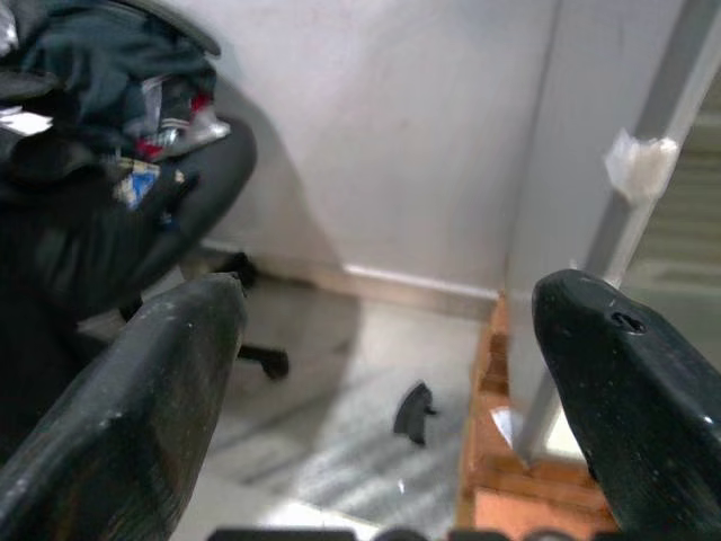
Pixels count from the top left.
Query: For this image, determine the depth of pixel x=156, y=366.
(A) 6.3cm (B) 4.5cm
Result: (A)
Query: Need depth of pixel x=616, y=419 from the camera.
(A) 13.8cm (B) 7.2cm
Result: (B)
Query: Answer this for the image: pixel x=172, y=407 closer to the camera than pixel x=472, y=103?
(A) Yes (B) No
Result: (A)
Query: Judging by depth only, is pixel x=345, y=166 nearer to the viewer than pixel x=175, y=293?
(A) Yes (B) No
Result: (B)
